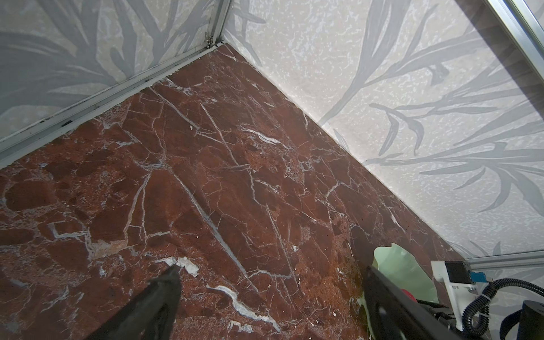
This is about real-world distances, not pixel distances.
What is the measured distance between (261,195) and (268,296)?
0.500 ft

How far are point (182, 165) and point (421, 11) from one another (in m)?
0.540

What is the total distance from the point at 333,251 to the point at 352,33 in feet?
1.516

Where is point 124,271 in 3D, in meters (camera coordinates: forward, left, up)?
(0.219, 0.169, -0.110)

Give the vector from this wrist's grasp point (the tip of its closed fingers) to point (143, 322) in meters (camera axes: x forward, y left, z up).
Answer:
(-0.025, 0.046, -0.002)

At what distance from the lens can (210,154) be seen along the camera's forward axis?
1.123 feet

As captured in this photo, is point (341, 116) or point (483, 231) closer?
point (341, 116)

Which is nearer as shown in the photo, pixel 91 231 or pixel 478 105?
pixel 91 231

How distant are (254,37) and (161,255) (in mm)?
529

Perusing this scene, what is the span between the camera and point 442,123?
19.68 inches

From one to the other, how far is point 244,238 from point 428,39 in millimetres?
537

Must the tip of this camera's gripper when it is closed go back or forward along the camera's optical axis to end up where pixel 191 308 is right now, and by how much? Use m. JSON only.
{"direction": "forward", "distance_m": 0.142}

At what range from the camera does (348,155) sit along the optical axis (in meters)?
0.594

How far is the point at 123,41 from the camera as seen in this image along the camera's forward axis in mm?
321

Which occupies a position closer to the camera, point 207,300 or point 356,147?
point 207,300

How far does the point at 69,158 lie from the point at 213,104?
0.236 m

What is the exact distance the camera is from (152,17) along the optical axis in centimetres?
34.2

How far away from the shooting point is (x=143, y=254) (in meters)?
0.235

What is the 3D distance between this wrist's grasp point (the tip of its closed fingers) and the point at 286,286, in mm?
255

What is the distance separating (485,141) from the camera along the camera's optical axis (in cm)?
49.1

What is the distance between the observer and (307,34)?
1.565 ft

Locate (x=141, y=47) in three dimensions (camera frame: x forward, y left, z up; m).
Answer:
(0.361, 0.246, 0.215)

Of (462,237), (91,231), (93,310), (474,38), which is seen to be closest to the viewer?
(93,310)

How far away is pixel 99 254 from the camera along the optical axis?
215 mm

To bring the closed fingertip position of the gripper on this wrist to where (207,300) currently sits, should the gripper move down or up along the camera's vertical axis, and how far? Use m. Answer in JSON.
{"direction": "down", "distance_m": 0.109}

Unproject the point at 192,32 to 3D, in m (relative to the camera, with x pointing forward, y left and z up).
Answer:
(0.470, 0.193, 0.315)

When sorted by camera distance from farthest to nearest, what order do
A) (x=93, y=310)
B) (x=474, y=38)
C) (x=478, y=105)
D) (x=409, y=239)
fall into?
(x=409, y=239) > (x=478, y=105) > (x=474, y=38) > (x=93, y=310)
